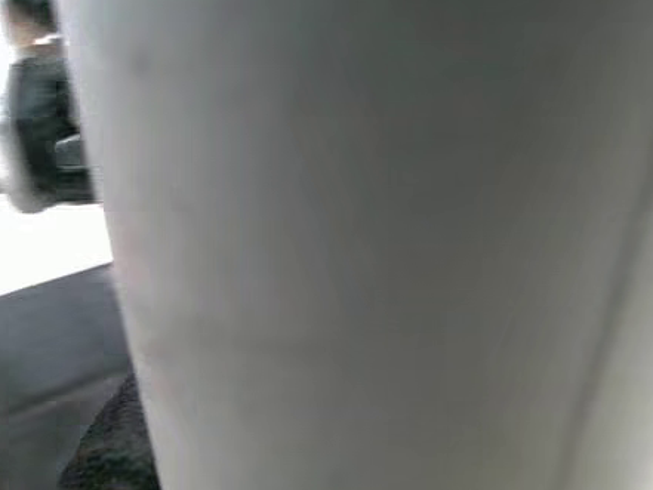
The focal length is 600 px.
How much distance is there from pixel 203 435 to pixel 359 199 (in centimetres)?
2.9

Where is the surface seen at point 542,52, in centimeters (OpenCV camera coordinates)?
(1.4, -1.2, 4.0)

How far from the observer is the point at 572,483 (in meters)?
0.054

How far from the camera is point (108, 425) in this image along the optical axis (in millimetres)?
72

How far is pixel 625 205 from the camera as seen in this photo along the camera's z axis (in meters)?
0.044

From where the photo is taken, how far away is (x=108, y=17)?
45 mm

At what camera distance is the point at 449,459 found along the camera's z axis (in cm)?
5.1

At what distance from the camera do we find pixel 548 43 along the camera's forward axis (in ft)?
0.131

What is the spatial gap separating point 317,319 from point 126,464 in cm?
3.3

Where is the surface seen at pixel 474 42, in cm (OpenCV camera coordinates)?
(0.9, -1.3, 4.0)

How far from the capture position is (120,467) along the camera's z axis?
6.4 centimetres

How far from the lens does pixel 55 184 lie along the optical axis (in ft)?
0.749

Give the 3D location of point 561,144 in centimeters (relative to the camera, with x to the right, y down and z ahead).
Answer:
(1.6, -0.7, 4.2)

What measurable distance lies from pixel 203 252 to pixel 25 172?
0.206m

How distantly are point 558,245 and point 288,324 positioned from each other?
0.84 inches

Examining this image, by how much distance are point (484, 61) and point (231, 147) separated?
0.019 meters

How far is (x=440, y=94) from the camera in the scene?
0.133 ft
